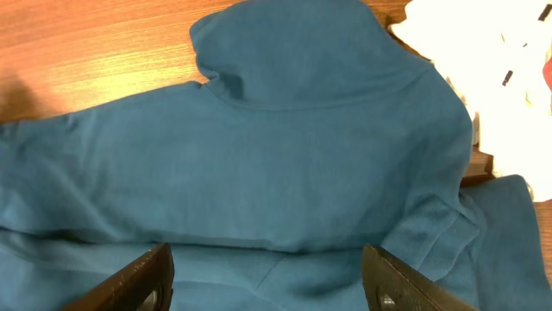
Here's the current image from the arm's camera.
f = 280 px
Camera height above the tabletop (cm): 30.0
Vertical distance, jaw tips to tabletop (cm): 20.7
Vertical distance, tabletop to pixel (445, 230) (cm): 5.3
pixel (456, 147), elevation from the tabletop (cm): 1.6
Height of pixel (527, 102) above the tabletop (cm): 1.7
